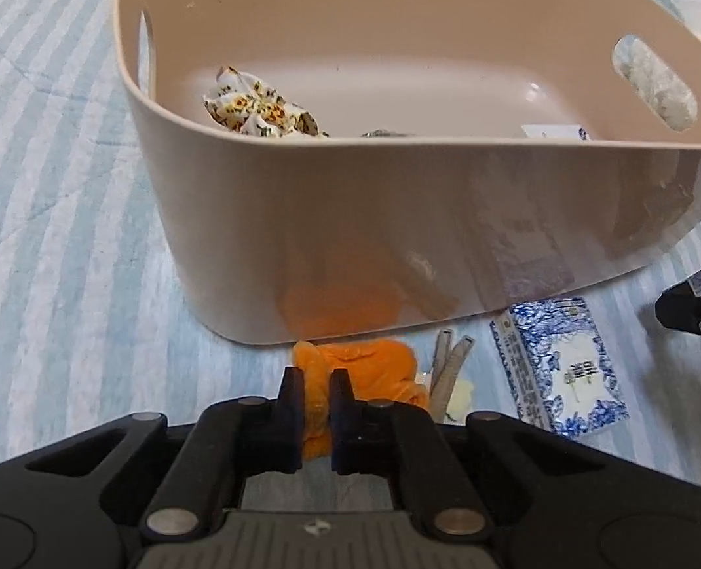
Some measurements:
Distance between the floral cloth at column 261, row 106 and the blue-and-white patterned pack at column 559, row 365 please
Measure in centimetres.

16.4cm.

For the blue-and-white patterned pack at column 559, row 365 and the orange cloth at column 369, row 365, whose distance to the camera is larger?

The blue-and-white patterned pack.

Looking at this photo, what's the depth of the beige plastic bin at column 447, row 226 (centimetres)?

12.5cm.

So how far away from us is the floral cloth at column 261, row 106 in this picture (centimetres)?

19.3cm.

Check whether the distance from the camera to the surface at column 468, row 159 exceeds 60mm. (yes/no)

Yes.

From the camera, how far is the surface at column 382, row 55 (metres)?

0.291m.

